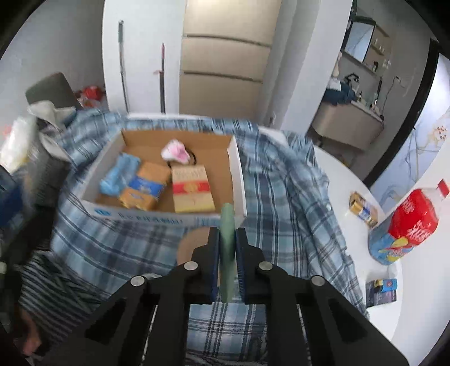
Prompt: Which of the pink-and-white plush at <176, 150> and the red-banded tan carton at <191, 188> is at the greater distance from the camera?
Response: pink-and-white plush

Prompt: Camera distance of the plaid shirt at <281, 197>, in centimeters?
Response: 29.4

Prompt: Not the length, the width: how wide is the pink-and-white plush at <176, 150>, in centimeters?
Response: 4.9

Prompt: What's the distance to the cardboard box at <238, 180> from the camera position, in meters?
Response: 0.270

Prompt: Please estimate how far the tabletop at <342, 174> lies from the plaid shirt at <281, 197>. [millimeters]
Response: 250

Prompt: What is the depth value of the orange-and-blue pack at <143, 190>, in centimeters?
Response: 23.8

